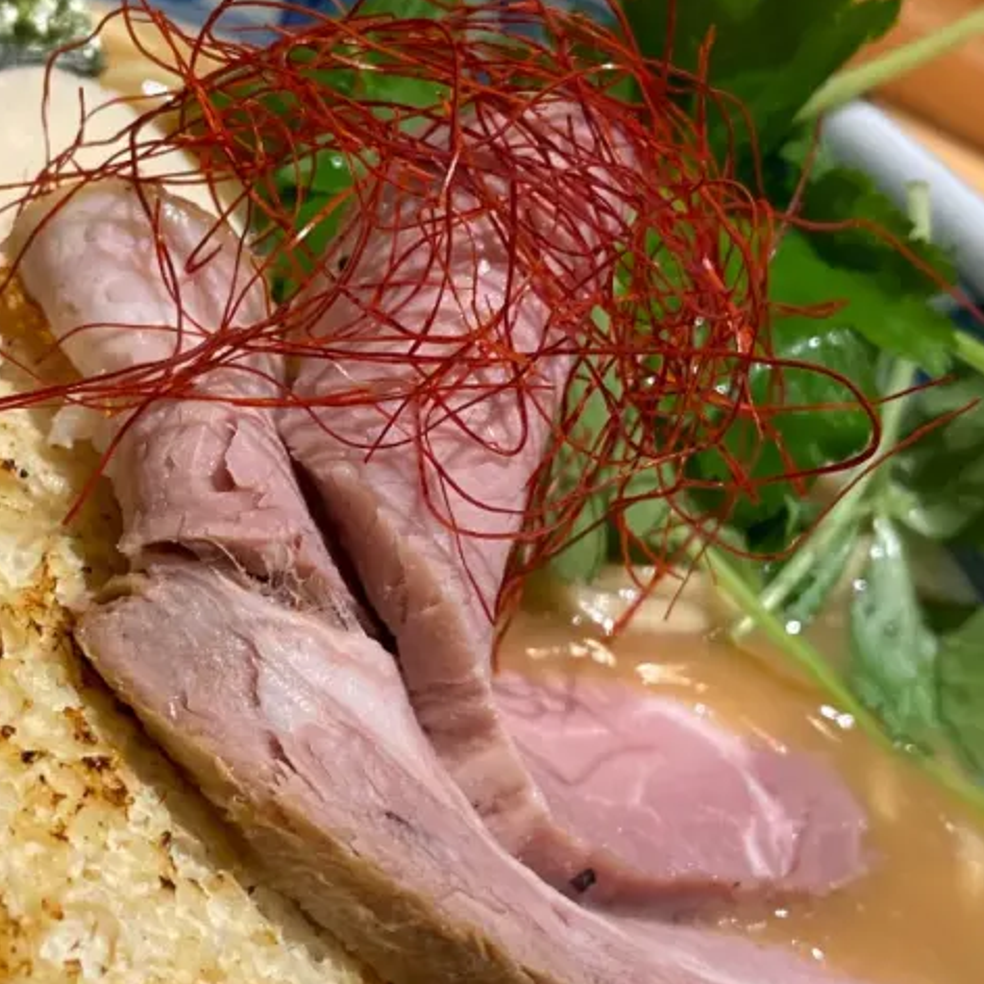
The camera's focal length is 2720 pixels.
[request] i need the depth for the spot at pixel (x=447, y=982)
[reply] 21.5 cm
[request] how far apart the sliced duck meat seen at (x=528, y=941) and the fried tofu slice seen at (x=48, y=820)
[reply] 4.0 cm
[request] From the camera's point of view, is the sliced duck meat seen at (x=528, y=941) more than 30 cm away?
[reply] no
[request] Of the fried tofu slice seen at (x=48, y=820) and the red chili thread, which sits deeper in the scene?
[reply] the red chili thread
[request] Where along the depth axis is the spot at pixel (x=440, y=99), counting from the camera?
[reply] 27.3 cm
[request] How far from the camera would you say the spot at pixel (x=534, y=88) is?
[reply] 27.5 cm
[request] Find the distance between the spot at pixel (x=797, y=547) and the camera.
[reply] 27.9 cm
